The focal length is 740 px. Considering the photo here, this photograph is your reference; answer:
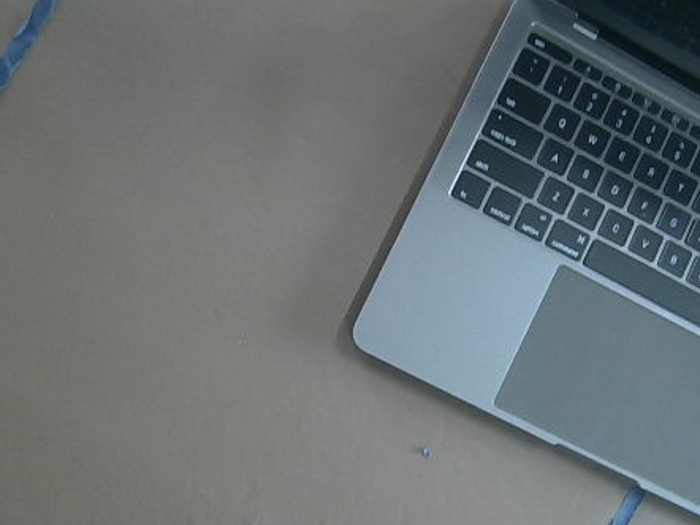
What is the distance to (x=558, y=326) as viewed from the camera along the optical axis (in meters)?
0.40

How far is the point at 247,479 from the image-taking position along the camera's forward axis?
0.38 m

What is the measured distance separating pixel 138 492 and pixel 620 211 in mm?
295

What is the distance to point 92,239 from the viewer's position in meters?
0.37

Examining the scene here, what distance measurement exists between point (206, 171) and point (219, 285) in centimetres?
5.9

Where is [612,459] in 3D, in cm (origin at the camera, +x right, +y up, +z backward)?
(14.3, -10.8, -39.5)

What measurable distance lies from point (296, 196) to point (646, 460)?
9.42 inches

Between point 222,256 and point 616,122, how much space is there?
0.23m

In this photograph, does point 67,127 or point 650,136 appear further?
point 650,136

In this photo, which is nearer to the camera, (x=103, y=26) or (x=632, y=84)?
(x=103, y=26)

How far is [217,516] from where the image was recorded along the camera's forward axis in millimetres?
372

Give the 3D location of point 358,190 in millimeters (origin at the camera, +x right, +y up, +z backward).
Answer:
(5, 38, -390)

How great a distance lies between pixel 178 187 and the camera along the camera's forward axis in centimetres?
37.8

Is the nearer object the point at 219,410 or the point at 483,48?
the point at 219,410

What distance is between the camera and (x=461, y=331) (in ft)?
1.27

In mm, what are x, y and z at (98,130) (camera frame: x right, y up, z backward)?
(-125, 66, -375)

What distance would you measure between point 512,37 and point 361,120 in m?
0.09

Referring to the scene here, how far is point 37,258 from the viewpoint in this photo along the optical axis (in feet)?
1.21

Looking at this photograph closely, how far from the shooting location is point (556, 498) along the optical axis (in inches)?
15.55

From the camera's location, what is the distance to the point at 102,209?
37.3 centimetres

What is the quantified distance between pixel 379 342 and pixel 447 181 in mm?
93
